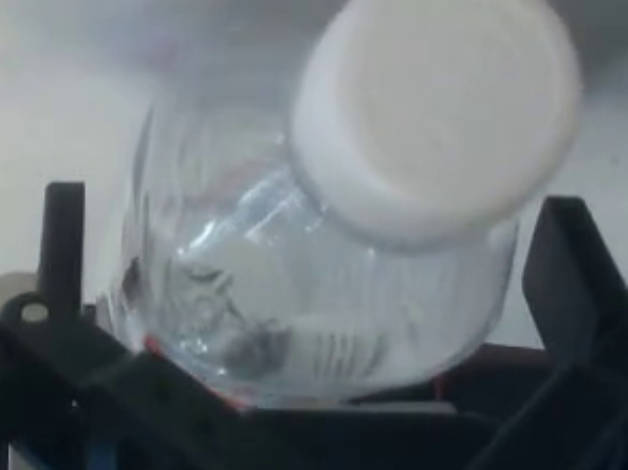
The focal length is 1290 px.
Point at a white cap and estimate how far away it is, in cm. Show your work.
Pixel: (431, 103)
Endpoints: (341, 9), (531, 199)
Apparent span = √((531 - 341)² + (199 - 9)²) = 269 px
Physical span ≈ 3.2 cm
Distance = focal length × physical span / apparent span = 1290 × 3.2 / 269 = 15.3 cm
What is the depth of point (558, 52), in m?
0.151
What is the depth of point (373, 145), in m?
0.152
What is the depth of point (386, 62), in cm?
15.0
